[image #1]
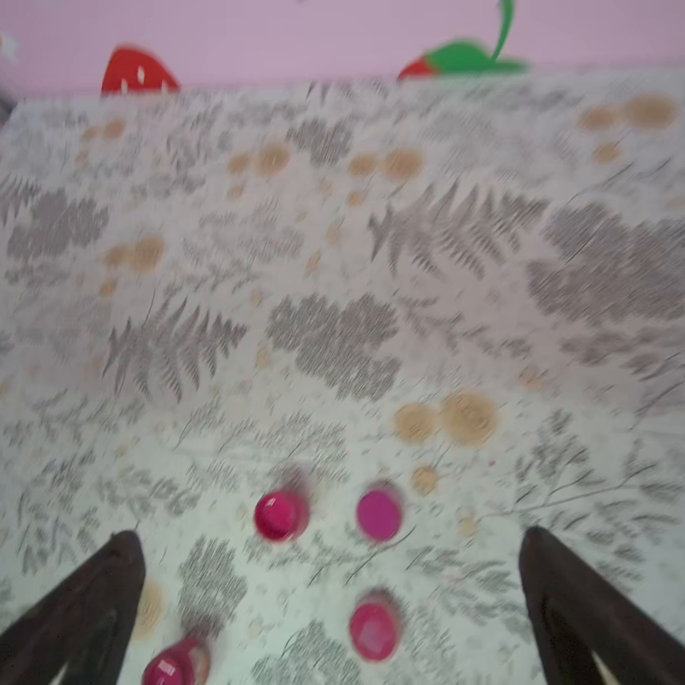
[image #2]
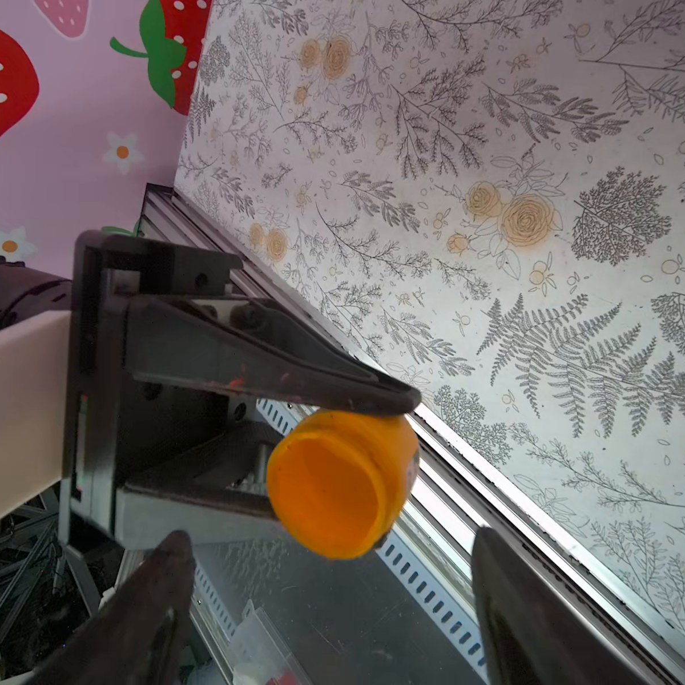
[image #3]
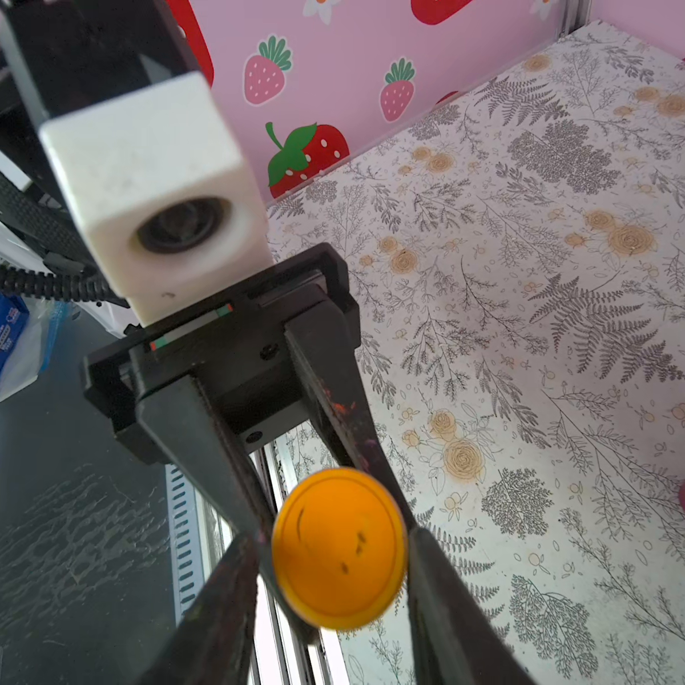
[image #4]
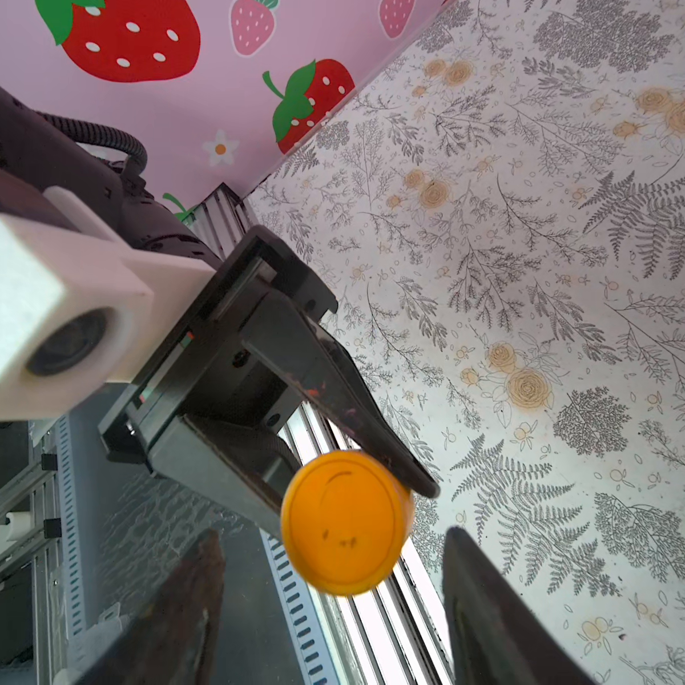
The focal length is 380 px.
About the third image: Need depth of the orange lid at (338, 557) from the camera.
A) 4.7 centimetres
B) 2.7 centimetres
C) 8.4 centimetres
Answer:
C)
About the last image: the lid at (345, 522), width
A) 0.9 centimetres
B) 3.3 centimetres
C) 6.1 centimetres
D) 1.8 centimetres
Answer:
B)
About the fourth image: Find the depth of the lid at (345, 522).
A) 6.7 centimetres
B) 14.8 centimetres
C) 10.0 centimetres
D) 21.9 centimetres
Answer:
C)
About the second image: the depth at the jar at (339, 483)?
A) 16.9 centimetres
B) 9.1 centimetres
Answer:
B)
